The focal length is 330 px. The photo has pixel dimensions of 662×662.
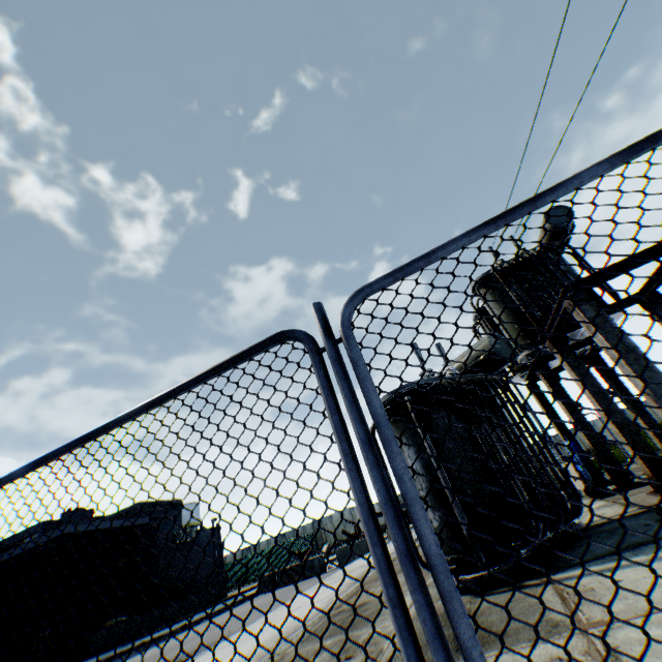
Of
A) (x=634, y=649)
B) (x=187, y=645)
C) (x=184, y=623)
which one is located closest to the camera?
(x=634, y=649)

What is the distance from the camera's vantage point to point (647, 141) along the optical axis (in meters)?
1.43

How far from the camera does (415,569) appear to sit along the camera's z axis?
3.84 ft

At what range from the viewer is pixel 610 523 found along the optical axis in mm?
5379

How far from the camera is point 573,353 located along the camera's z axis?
754 cm

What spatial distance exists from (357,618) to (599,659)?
4.24m

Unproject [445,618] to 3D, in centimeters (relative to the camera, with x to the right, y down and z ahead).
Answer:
(135, 339, 391)

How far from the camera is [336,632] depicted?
16.3 feet

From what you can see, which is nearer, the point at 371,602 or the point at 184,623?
the point at 371,602

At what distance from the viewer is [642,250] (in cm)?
586

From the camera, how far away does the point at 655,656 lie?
6.57 feet

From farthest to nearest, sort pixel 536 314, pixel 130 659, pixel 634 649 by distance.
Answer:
pixel 130 659 → pixel 536 314 → pixel 634 649

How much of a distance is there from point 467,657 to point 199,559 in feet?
100

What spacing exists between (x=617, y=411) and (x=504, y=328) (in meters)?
3.50

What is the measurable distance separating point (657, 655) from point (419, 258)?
281 cm

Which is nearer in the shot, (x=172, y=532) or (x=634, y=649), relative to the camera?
(x=634, y=649)

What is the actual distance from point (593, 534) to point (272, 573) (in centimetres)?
1973

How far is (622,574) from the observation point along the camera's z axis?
3316mm

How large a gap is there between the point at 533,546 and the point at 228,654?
5.75 meters

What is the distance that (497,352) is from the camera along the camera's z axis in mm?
7180

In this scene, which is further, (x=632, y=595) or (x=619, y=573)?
(x=619, y=573)

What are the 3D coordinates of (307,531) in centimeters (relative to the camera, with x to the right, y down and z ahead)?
(-264, 2269, 3753)

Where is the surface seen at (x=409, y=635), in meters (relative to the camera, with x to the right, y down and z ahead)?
(0.26, 1.02, 1.11)
